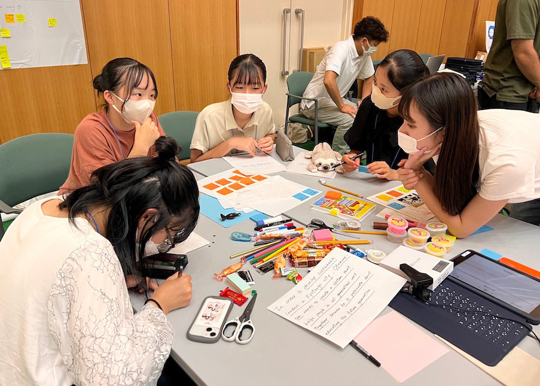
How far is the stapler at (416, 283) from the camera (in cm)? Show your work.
Opposite edges: (399, 266), (432, 283)
True size ≈ 10.2 cm
Size in the image = √((432 − 399)² + (283 − 266)²) = 37 px
Focal length ≈ 390 px
Depth = focal length × true size / size in the image = 390 × 10.2 / 37 = 107.5 cm
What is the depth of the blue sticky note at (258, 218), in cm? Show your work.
Opposite edges: (249, 217), (270, 217)
True size ≈ 7.8 cm
Size in the image = 270 − 249 = 21 px
Depth = focal length × true size / size in the image = 390 × 7.8 / 21 = 144.9 cm
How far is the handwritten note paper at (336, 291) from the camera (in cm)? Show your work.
Opposite edges: (267, 308), (405, 279)
True size ≈ 38.3 cm
Size in the image = √((405 − 267)² + (308 − 279)²) = 141 px
Depth = focal length × true size / size in the image = 390 × 38.3 / 141 = 105.9 cm
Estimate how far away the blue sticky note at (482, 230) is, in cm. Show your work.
Opposite edges: (471, 234), (493, 229)
True size ≈ 8.3 cm
Size in the image = √((493 − 471)² + (234 − 229)²) = 23 px
Depth = focal length × true size / size in the image = 390 × 8.3 / 23 = 140.7 cm
